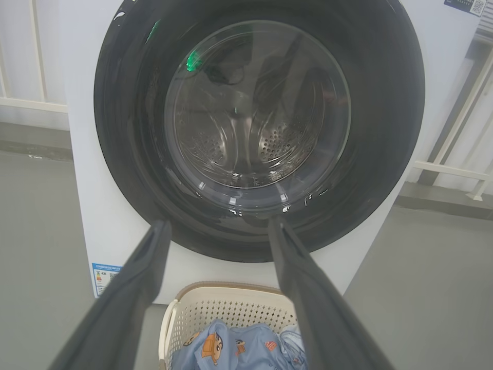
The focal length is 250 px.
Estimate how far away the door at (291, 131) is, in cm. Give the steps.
Real size: about 49.2 cm
Edges: (97, 131), (418, 131)
Size in the image = 418 - 97 = 321 px
Distance = focal length * real size / size in the image = 250 * 49.2 / 321 = 38.3 cm
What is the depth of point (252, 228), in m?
0.480
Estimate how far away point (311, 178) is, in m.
0.482
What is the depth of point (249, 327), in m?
0.551
